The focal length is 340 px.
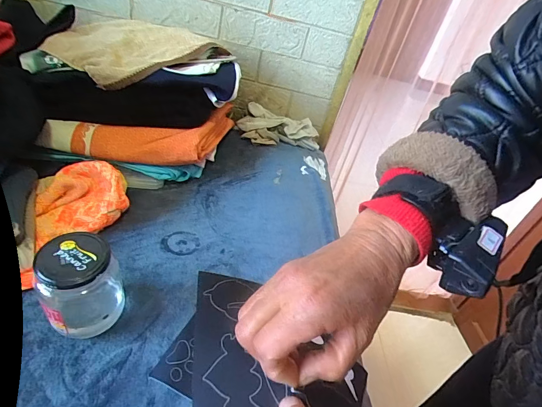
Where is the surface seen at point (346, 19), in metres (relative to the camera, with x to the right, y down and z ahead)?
(0.187, -0.453, 0.846)

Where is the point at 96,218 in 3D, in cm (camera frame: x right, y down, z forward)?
(-26.8, 2.3, 52.7)

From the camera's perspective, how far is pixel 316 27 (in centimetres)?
86.6

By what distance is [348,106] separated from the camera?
1.095m

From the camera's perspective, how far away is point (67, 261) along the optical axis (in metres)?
0.358

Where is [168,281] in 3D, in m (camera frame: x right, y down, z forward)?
(-0.147, 0.113, 0.496)

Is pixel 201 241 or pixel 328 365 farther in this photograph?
pixel 201 241

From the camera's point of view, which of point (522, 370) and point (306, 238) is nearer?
point (522, 370)

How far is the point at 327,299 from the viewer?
0.663 feet

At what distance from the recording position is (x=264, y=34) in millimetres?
901

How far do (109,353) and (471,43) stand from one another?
1.045 metres

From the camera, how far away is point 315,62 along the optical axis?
2.966 ft

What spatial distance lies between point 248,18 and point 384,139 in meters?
0.583

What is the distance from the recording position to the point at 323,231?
629 mm

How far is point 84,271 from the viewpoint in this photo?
1.158 feet

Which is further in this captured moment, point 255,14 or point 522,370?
point 255,14

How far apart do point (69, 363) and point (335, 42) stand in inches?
33.82

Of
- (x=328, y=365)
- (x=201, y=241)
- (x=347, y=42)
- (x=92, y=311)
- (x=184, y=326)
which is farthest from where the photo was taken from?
(x=347, y=42)

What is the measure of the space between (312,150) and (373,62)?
0.341m

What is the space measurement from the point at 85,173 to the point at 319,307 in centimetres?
49.9

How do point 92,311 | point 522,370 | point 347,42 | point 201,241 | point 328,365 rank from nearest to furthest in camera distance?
point 328,365
point 522,370
point 92,311
point 201,241
point 347,42

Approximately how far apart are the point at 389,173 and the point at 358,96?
2.831 feet

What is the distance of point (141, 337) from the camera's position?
42.5cm
